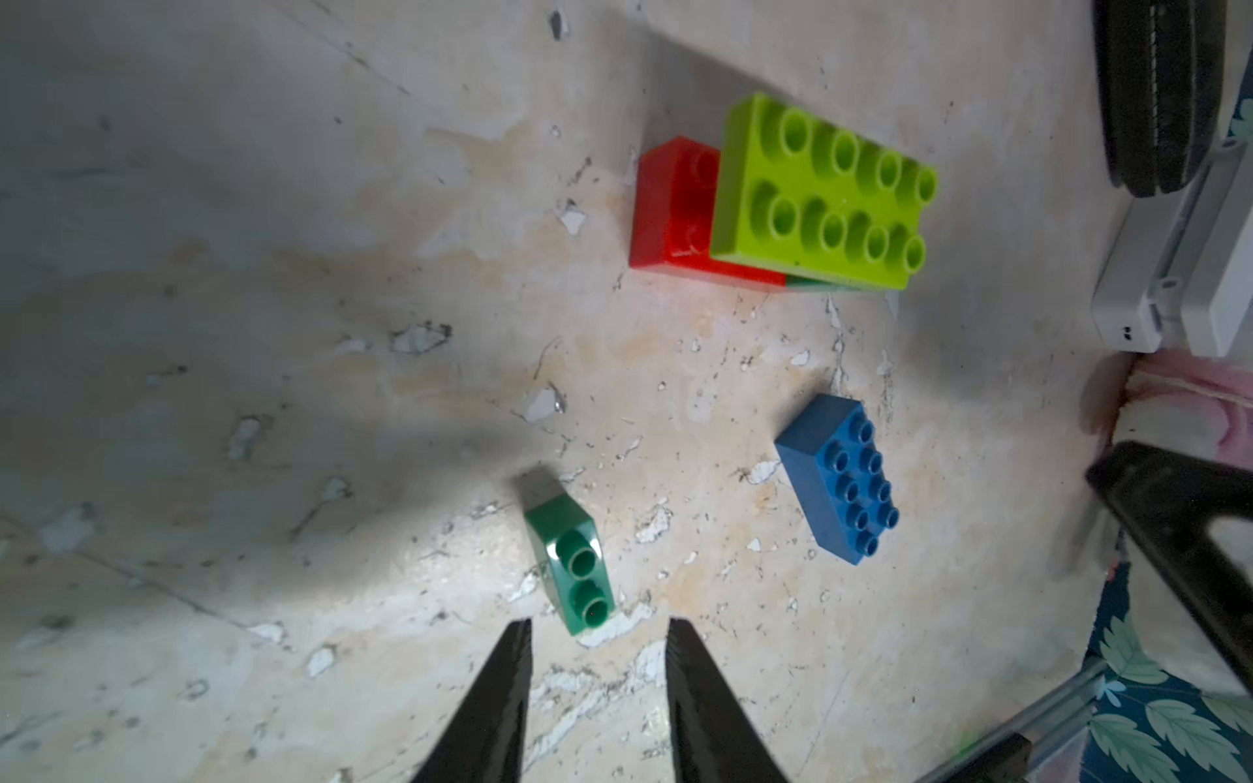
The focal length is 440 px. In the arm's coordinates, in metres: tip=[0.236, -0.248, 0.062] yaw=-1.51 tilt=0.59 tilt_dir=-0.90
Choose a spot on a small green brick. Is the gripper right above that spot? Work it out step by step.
Small green brick: at (573, 563)
Where the gripper would land: (555, 575)
Offset right in the image ≈ 0.005 m
Offset up in the image ≈ 0.004 m
Image right, in the arm's axes = (cos(yaw), sin(yaw)) = (cos(-1.51), sin(-1.51)) = (0.061, -0.998)
Image up, in the arm's axes = (-sin(yaw), cos(yaw)) = (0.998, 0.061)
Move = offset right × image right + offset up × image up = 0.005 × (0.061, -0.998) + 0.004 × (0.998, 0.061) = (0.004, -0.005) m
Goal = tip + move = (0.236, -0.248) + (0.004, -0.005) = (0.240, -0.253) m
Distance to move = √(0.004² + (-0.005)²) = 0.006 m
Lined up (within 0.02 m)? 0.006 < 0.02, so yes
